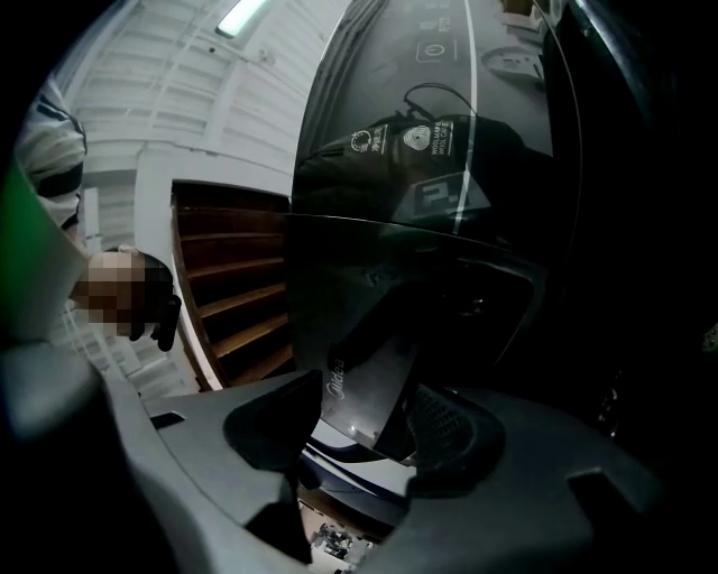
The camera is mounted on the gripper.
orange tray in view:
no
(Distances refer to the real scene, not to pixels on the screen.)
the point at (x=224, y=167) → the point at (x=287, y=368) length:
6.2 feet
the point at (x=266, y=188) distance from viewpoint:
5.0 feet
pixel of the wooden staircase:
(x=226, y=303)
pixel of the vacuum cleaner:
not in the image
